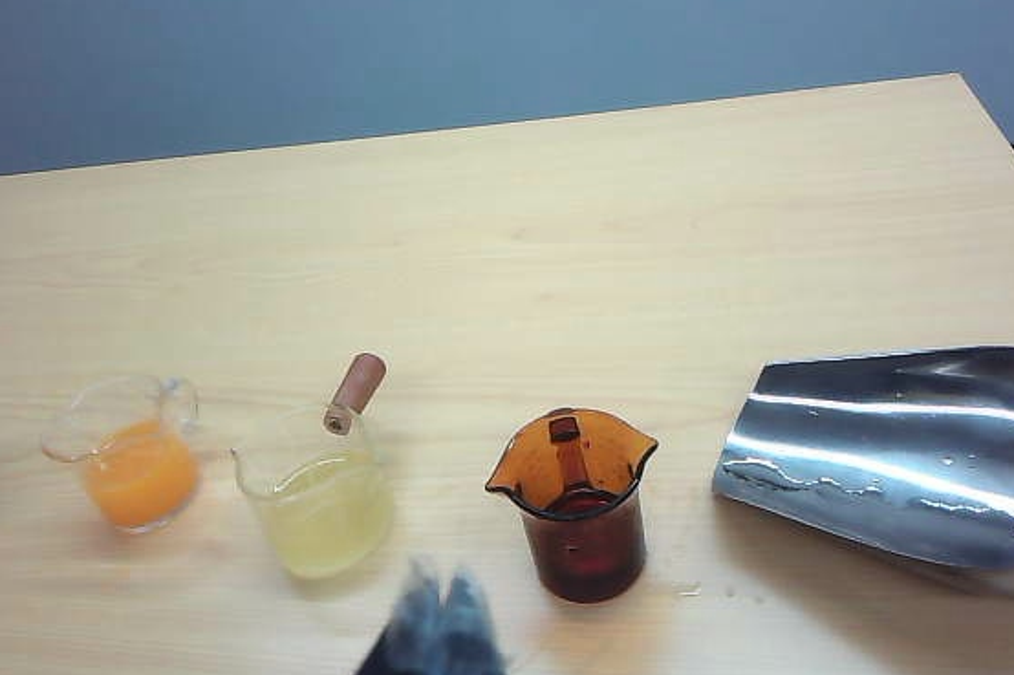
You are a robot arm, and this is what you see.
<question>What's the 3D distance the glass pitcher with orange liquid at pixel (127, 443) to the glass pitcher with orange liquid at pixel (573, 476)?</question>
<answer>about 23.0 centimeters</answer>
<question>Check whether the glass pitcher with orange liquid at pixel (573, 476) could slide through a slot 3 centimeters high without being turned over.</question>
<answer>no</answer>
